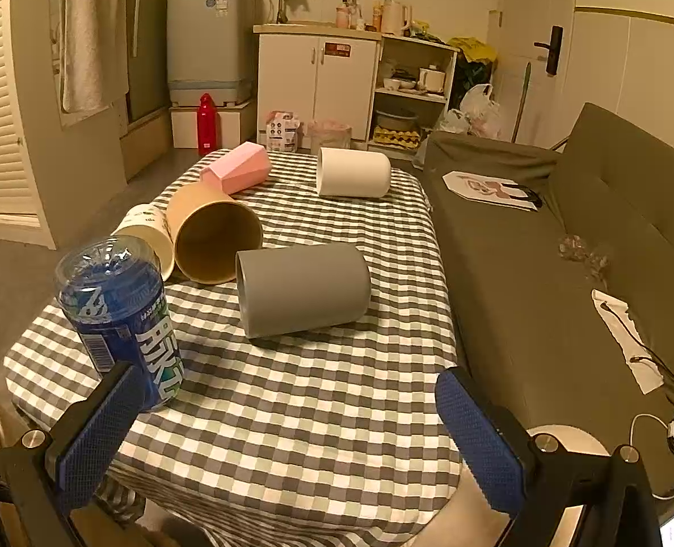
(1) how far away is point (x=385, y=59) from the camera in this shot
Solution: 193.0 centimetres
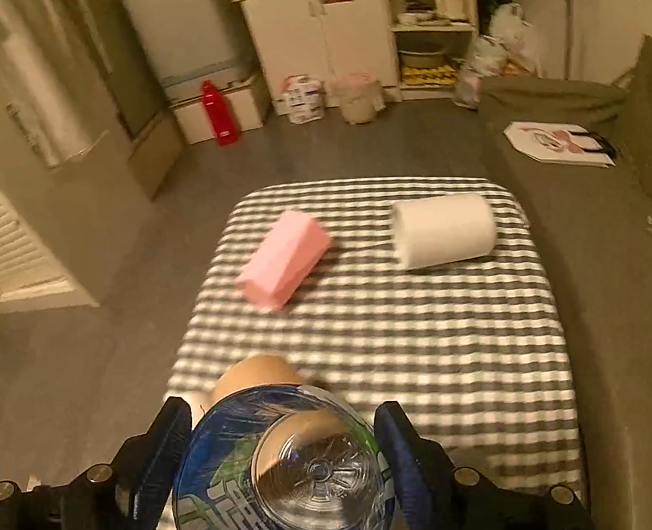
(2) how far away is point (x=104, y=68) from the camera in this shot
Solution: 123.0 centimetres
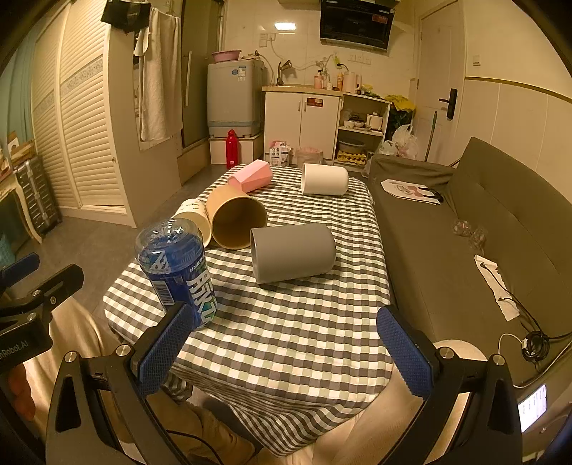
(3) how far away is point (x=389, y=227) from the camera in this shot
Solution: 80.8 centimetres
